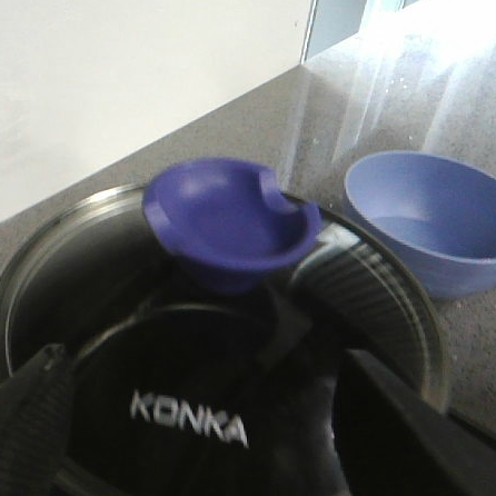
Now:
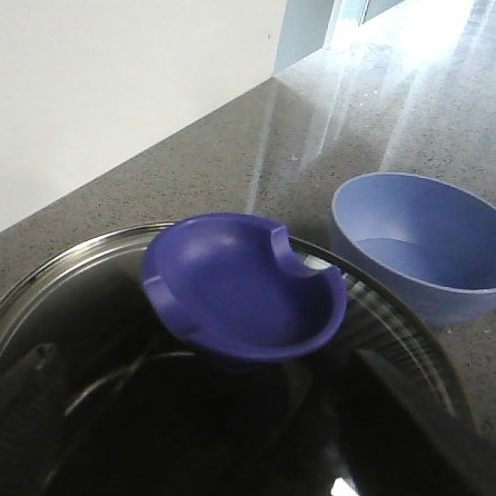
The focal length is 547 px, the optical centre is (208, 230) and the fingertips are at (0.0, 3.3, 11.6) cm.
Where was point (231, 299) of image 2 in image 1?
[222, 229]
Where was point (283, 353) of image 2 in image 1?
[258, 263]
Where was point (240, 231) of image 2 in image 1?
[233, 174]
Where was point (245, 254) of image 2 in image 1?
[236, 193]
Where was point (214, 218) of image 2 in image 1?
[210, 163]
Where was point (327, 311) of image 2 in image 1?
[304, 237]
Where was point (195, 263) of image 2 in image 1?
[191, 197]
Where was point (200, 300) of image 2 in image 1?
[194, 227]
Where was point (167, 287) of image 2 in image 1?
[167, 214]
